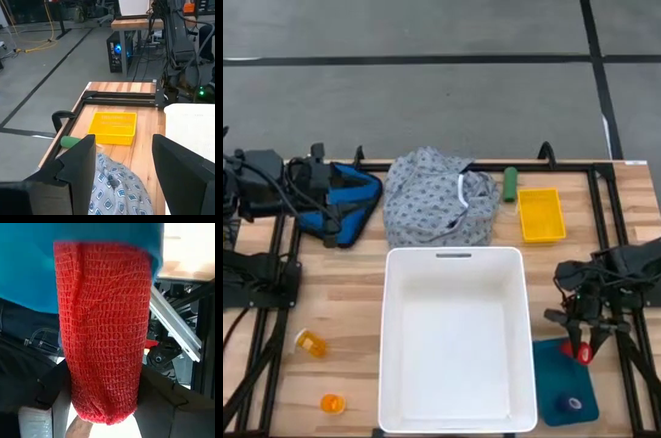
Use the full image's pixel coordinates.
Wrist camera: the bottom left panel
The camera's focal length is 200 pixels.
<question>length the red cylinder at pixel [104, 330] please
Use mm. Just the number.</question>
<answer>75</answer>
<question>How far does the red cylinder at pixel [104, 330] lie from the point of view of this shot, in mm? Just the number.</question>
<answer>80</answer>
<question>To pick up the red cylinder at pixel [104, 330], how wide is it across, in mm? Just the number.</question>
<answer>38</answer>
